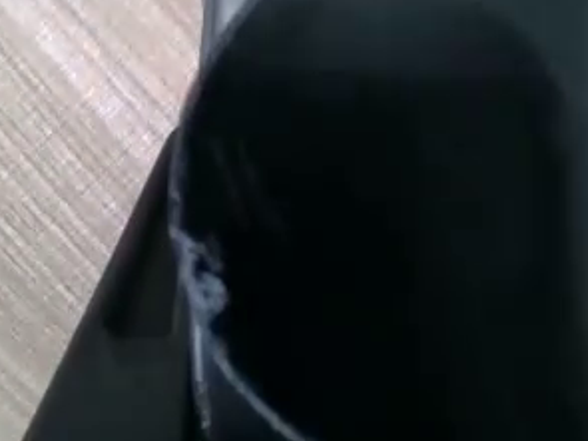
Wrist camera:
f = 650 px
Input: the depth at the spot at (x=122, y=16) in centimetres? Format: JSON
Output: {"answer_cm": 23.5}
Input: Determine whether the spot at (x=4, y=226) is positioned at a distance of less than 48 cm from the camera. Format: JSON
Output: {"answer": true}
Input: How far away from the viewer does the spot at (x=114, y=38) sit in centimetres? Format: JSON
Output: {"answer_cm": 23.6}
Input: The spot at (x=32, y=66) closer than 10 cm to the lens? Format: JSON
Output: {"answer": false}
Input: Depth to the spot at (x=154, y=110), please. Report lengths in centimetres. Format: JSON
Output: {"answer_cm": 24.0}
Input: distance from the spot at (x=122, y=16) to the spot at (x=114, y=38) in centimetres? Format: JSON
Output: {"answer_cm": 0.9}
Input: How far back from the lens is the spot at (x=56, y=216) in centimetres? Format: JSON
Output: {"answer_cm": 24.2}
